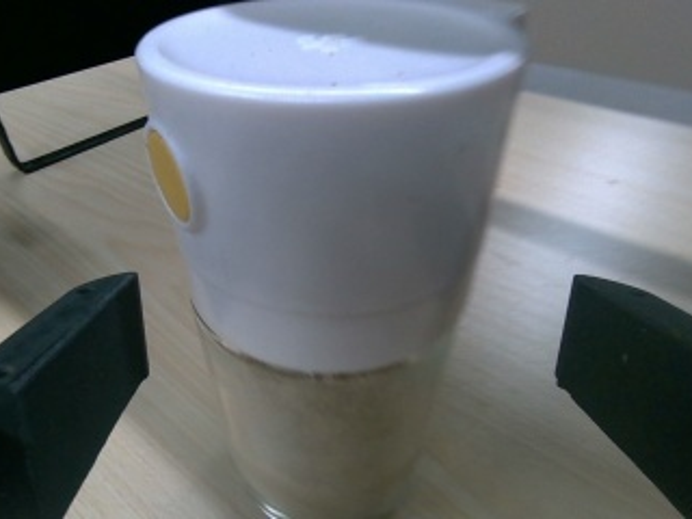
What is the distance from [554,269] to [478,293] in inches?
1.50

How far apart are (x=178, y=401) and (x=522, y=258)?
150mm

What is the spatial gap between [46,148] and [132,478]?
0.23 meters

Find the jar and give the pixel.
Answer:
[327,269]

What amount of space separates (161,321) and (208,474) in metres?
0.06

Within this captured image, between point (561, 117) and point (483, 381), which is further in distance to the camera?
point (561, 117)

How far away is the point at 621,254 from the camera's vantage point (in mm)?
214

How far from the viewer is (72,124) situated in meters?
0.30

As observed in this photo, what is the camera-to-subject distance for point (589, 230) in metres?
0.23

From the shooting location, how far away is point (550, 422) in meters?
0.15

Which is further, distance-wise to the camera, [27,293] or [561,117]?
[561,117]

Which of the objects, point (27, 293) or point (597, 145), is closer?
point (27, 293)

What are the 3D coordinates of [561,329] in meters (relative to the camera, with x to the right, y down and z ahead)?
(0.079, 0.026, 0.179)

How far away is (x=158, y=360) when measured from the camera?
0.16 metres

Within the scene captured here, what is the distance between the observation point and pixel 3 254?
7.69 inches

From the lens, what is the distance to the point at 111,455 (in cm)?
13.1

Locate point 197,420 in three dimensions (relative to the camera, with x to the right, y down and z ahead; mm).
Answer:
(-46, 50, 141)

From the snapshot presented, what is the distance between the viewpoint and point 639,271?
0.21 metres
